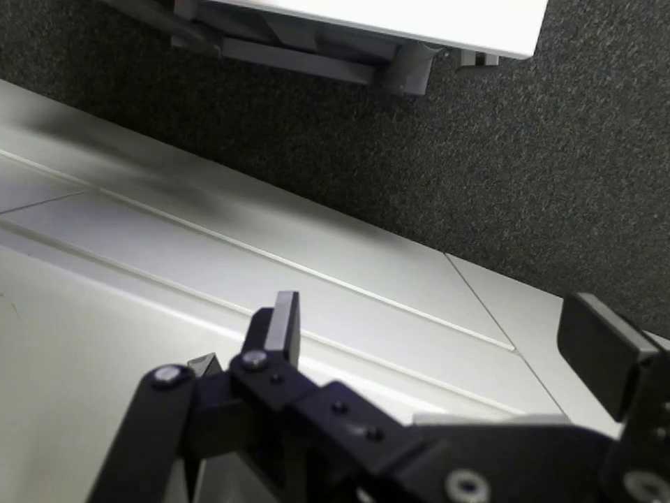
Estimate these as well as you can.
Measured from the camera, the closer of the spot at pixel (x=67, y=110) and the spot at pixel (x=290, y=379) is the spot at pixel (x=290, y=379).
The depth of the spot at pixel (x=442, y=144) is 1.23 m.
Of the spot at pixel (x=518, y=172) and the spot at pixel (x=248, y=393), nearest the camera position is the spot at pixel (x=248, y=393).
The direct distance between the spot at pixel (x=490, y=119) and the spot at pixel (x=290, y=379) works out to 1.23 m.
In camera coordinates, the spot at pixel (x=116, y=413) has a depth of 0.41 m.
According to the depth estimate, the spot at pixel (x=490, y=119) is 1.21 m from the camera.
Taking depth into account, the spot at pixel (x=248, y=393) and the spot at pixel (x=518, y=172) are 1.27 m apart.
